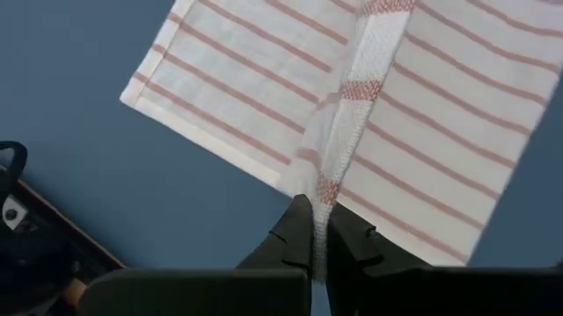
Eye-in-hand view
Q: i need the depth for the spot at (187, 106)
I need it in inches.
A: About 10.8 in from the camera.
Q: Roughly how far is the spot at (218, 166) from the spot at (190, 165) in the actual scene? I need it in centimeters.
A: Looks like 2.7 cm.
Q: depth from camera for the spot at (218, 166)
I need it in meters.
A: I'd say 0.273 m.
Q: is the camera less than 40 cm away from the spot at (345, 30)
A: Yes
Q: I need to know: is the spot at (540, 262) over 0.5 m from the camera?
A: No
